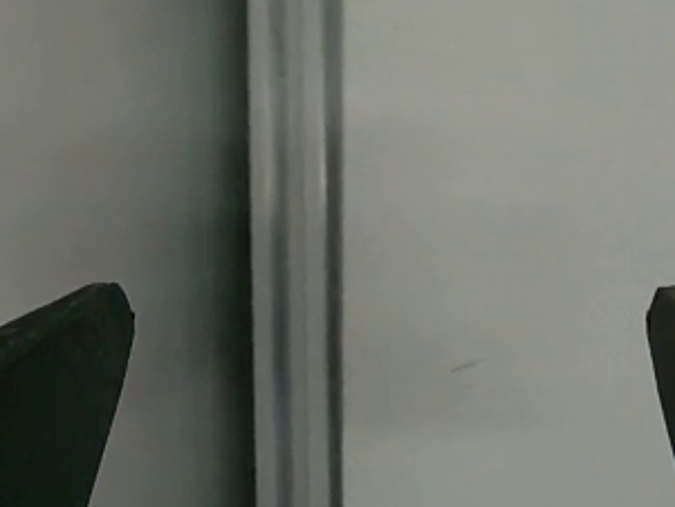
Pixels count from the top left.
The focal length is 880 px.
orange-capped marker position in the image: not in this picture
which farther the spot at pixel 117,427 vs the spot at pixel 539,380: the spot at pixel 117,427
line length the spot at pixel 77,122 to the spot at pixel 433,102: 15 cm
